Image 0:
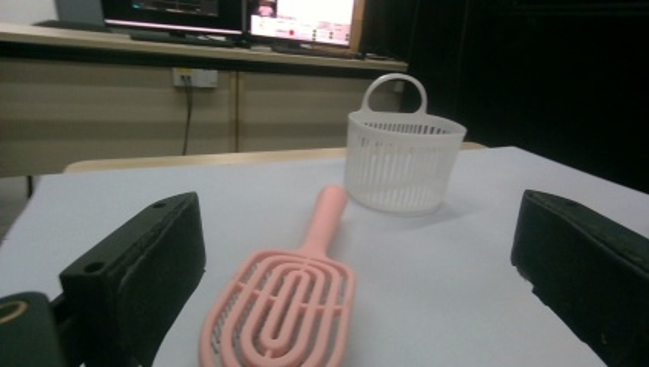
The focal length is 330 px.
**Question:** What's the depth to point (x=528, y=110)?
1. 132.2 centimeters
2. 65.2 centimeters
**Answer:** 1. 132.2 centimeters

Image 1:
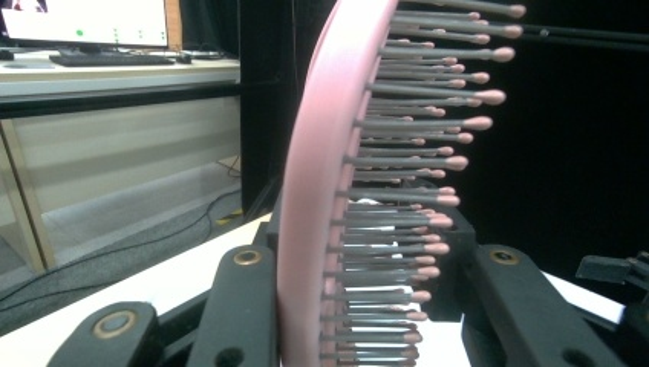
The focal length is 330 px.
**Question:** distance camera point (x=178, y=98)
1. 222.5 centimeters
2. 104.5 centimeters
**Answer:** 2. 104.5 centimeters

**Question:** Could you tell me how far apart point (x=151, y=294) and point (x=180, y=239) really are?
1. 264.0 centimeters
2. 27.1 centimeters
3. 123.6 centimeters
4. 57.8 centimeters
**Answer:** 3. 123.6 centimeters

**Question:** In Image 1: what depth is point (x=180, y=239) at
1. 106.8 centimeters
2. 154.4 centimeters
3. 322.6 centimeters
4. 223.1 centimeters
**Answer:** 2. 154.4 centimeters

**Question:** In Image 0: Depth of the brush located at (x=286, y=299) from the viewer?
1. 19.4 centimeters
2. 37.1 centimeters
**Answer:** 1. 19.4 centimeters

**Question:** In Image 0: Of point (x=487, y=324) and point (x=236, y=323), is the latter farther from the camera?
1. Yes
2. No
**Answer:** 2. No

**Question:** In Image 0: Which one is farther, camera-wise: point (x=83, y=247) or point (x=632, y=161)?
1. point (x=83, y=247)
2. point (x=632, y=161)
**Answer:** 2. point (x=632, y=161)

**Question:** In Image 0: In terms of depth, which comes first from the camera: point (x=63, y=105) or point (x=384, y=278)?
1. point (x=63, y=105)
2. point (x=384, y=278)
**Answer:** 2. point (x=384, y=278)

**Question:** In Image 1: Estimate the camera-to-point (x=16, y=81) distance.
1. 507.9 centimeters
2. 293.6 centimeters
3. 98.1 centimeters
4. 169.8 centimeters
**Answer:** 3. 98.1 centimeters

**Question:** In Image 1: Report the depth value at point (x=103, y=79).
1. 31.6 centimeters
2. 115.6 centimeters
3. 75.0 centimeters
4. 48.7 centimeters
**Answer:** 2. 115.6 centimeters

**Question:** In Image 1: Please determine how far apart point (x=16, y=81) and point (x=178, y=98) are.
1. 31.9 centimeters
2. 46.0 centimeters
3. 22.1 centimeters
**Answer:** 2. 46.0 centimeters

